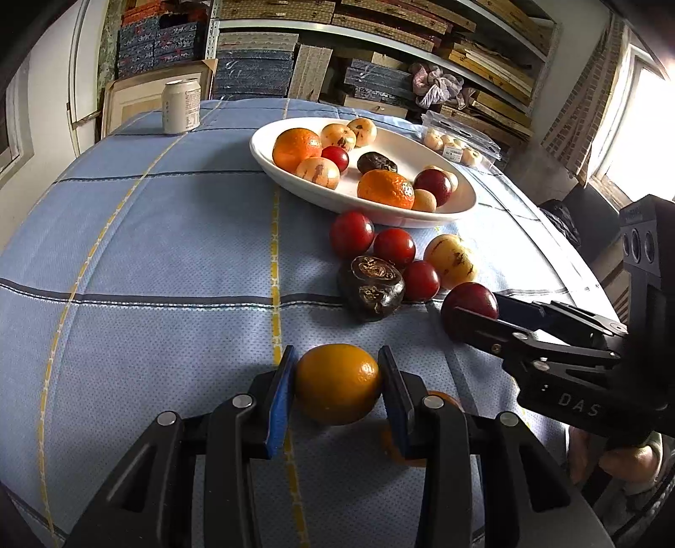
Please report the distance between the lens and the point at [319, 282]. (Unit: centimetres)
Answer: 16.9 cm
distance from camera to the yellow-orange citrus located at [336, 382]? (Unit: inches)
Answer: 3.7 in
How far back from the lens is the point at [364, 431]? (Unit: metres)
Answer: 0.114 m
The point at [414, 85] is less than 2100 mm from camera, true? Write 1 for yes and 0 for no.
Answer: 1
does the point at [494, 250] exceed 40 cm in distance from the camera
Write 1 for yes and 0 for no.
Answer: 0
